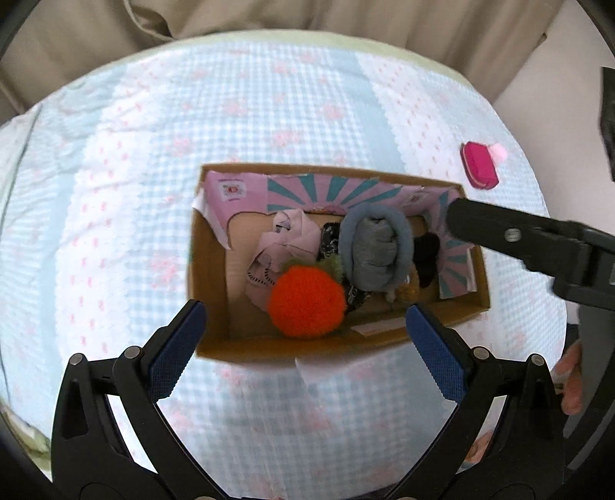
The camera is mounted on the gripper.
Between the surface at (338, 263) and the surface at (493, 131), which is nearer the lens? the surface at (338, 263)
Between the surface at (290, 125) and the surface at (422, 201), which is nearer the lens? the surface at (422, 201)
Between the surface at (227, 92) and the surface at (319, 243), which is nearer the lens? the surface at (319, 243)
What distance separates the surface at (216, 254) from the camera? Use centimetres. Roughly is fine. 25 centimetres
